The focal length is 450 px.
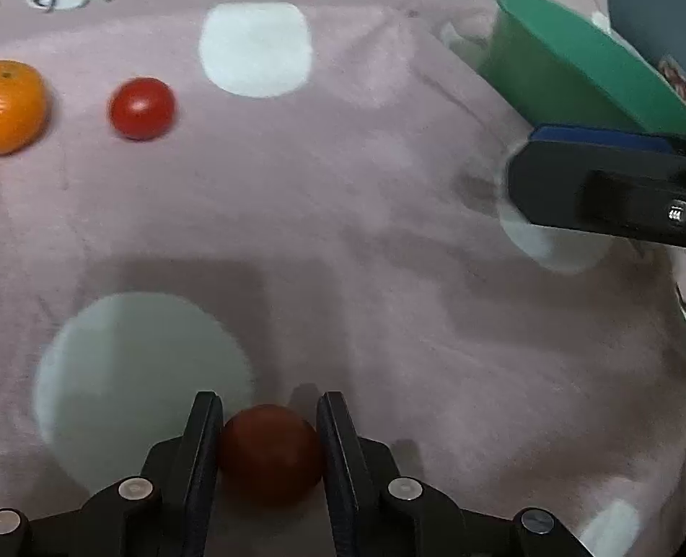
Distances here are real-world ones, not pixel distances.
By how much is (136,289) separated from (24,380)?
0.049 m

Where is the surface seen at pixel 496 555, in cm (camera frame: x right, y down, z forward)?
(3.0, 4.9, 6.7)

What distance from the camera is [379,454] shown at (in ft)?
0.310

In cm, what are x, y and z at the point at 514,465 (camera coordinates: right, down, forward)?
(6.1, 6.3, 13.6)

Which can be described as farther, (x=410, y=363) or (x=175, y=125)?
(x=175, y=125)

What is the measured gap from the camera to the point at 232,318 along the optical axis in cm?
14.3

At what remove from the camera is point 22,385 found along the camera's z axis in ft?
0.341

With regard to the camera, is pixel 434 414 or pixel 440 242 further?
pixel 440 242

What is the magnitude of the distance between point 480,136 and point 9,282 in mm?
225

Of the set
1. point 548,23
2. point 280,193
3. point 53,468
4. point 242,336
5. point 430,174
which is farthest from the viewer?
point 548,23

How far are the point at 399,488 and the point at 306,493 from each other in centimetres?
3.4

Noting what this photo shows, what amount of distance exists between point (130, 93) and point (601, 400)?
23.2 centimetres

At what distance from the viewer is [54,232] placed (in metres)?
0.138

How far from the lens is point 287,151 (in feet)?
0.644

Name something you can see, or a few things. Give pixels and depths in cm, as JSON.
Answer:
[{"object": "pink cloth", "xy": [346, 201], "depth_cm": 18.8}, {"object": "red tomato", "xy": [270, 454], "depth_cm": 9.9}]

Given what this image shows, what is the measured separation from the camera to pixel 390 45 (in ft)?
0.798

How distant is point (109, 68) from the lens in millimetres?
181

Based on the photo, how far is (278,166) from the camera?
0.189 meters
